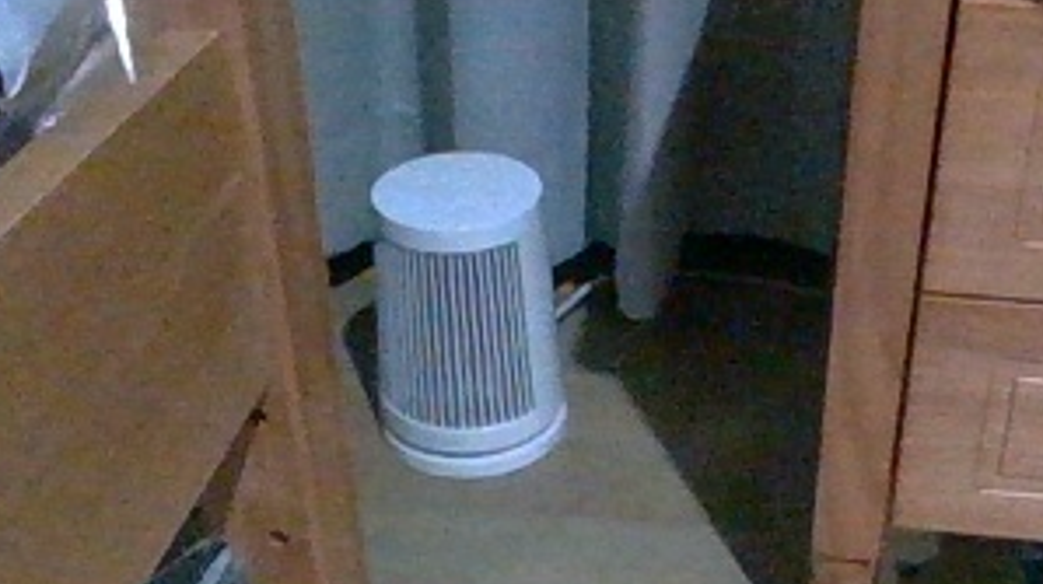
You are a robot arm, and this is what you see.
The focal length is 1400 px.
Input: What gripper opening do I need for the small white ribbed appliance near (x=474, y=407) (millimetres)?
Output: About 115 mm across.
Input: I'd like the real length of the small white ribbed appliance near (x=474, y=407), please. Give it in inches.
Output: Estimated 8.7 in.
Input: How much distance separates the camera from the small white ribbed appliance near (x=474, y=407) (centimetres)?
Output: About 94.8 cm.
